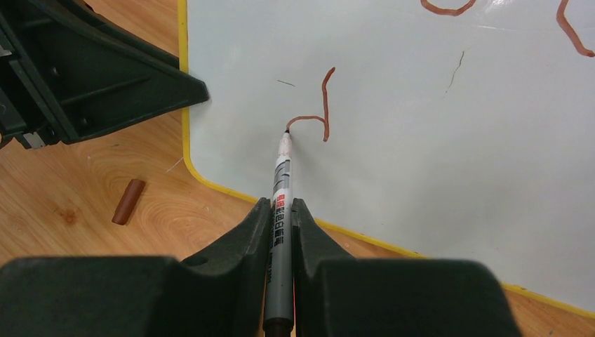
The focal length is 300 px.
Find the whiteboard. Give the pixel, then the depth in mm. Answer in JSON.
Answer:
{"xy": [434, 161], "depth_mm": 184}

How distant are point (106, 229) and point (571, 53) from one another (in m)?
0.339

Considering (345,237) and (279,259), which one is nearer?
(279,259)

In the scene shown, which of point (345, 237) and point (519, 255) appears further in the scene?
point (345, 237)

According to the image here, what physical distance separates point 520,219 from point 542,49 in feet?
0.352

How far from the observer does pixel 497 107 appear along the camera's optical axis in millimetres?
158

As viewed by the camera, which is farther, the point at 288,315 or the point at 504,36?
the point at 504,36

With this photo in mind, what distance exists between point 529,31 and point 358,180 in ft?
0.388

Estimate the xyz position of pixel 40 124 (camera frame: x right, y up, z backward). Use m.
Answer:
(-0.137, 0.023, -0.161)

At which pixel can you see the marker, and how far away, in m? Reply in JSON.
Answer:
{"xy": [282, 176], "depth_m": 0.159}

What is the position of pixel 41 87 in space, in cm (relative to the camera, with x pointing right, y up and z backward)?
(-13.0, 4.0, -15.3)

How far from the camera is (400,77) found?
0.162m

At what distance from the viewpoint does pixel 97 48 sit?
0.161 meters

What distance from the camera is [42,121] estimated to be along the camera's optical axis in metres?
0.163

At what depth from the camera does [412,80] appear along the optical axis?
161mm

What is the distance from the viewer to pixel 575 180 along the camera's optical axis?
6.68 inches

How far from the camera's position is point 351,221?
228 millimetres

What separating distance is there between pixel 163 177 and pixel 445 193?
0.236m

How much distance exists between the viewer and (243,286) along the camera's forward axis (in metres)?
0.065
